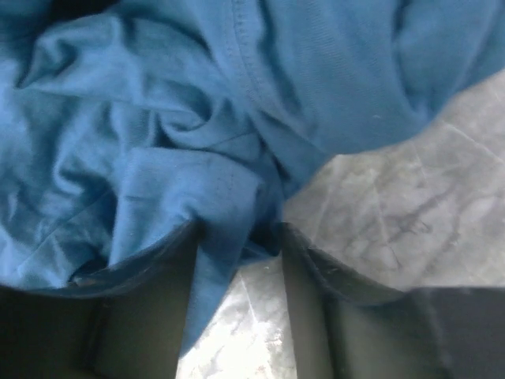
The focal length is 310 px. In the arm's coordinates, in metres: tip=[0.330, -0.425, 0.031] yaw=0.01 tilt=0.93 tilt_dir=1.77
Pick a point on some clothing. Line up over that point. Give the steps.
Clothing: pixel (155, 114)
Where the gripper would land: (239, 228)
Offset right in the image ≈ -0.034 m
Offset up in the image ≈ 0.051 m
Image right, in the arm's axes = (cos(yaw), sin(yaw)) = (cos(0.01), sin(0.01)) = (1.000, 0.010)
Image up, in the arm's axes = (-sin(yaw), cos(yaw)) = (-0.010, 1.000)
Move = offset right × image right + offset up × image up = -0.034 × (1.000, 0.010) + 0.051 × (-0.010, 1.000) = (-0.035, 0.051) m
Target = tip + move = (0.330, -0.425) + (-0.035, 0.051) = (0.295, -0.374) m
Distance to move = √((-0.035)² + 0.051²) = 0.062 m
Lined up before moving (within 0.02 m)? 0.062 ≥ 0.02, so no
